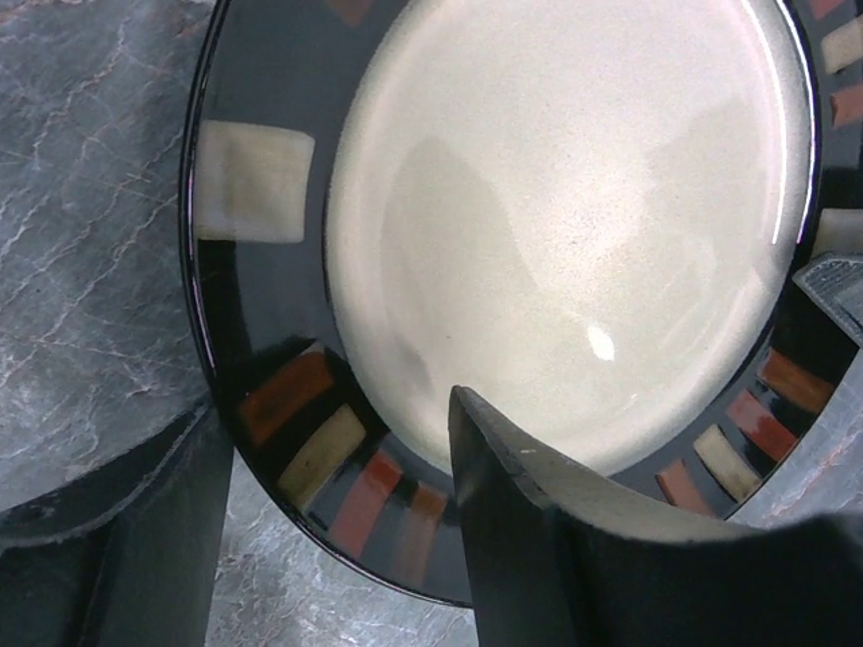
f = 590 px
The lateral move that lines the hand up with the dark plate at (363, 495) is 3 mm right.
